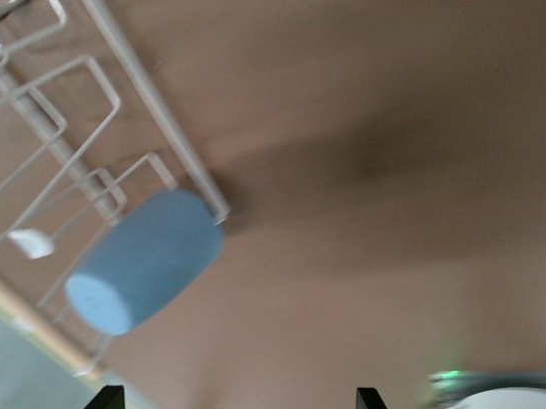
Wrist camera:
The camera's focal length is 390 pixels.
- Which one, up or down in the camera frame, makes the tool point straight at the rack located at <62, 111>? Reply in plain English.
- Going by the hand-eye camera, the hand must shift toward the rack located at <62, 111> up.
- how far sideways is the light-blue cup located at <143, 262> from the tool tip
Answer in cm. Round it. Reply in plain English.
- The left/right displacement of the light-blue cup located at <143, 262> relative to the tool tip is 8 cm left.
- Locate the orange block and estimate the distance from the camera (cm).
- I don't see the orange block anywhere in the frame.
